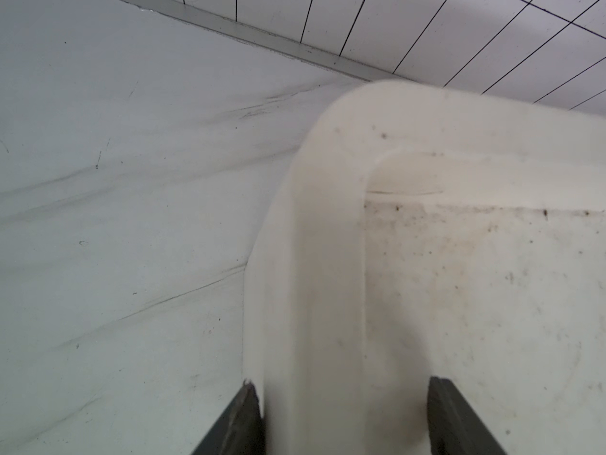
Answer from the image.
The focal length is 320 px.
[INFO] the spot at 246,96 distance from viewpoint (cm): 35.1
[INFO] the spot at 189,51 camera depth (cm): 34.7
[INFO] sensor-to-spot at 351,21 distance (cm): 35.0
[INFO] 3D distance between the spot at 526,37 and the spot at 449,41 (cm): 8.1
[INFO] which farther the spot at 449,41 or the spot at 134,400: spot at 449,41
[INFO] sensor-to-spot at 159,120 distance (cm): 32.8
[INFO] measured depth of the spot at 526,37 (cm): 32.3
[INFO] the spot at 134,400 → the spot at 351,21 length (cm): 40.3
